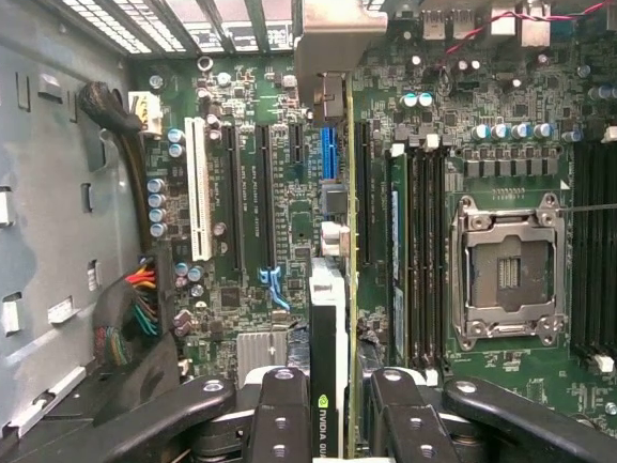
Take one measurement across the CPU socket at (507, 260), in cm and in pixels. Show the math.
Real size ≈ 8.3 cm
Edges: (506, 211), (509, 336)
Apparent size = √((509 - 506)² + (336 - 211)²) = 125 px
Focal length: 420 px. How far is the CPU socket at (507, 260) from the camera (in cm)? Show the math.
Distance = focal length × real size / apparent size = 420 × 8.3 / 125 = 27.9 cm
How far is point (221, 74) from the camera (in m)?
0.258
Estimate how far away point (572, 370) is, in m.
0.285
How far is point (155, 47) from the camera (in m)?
0.237
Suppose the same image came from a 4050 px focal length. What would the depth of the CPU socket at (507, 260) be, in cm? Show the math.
Distance = focal length × real size / apparent size = 4050 × 8.3 / 125 = 268.9 cm
